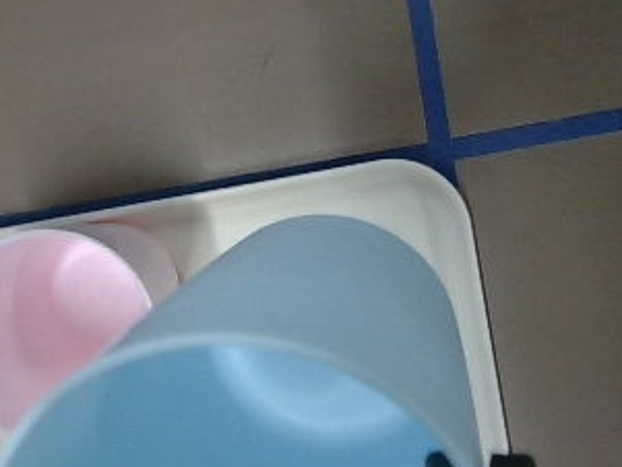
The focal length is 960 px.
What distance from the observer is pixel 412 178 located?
1.363 feet

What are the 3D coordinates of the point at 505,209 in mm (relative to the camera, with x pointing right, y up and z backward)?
(86, 10, -419)

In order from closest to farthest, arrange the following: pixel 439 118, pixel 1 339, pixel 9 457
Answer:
1. pixel 9 457
2. pixel 1 339
3. pixel 439 118

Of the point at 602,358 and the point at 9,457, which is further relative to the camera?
the point at 602,358

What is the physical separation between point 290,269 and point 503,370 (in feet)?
0.914

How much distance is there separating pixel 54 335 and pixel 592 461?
242 mm

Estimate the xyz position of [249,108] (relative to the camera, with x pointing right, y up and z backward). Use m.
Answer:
(-0.027, 0.055, -0.420)

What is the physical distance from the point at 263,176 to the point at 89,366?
0.281 m

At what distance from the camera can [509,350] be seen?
429 millimetres

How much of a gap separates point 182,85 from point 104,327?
0.109 m

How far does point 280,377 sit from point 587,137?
24.3cm

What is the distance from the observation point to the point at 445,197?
414 millimetres

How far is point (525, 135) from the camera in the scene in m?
0.413

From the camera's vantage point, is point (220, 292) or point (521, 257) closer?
point (220, 292)

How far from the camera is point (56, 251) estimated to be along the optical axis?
41.2cm

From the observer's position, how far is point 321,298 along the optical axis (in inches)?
6.17

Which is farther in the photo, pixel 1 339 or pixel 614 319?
pixel 614 319

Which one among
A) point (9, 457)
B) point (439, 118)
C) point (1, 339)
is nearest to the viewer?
point (9, 457)

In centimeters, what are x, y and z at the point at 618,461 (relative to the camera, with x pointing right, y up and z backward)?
(14.0, -10.5, -43.3)

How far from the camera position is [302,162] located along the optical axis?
0.423 meters

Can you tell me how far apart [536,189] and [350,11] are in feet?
0.370

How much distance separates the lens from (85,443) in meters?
0.172

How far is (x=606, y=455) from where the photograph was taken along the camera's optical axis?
1.422 feet
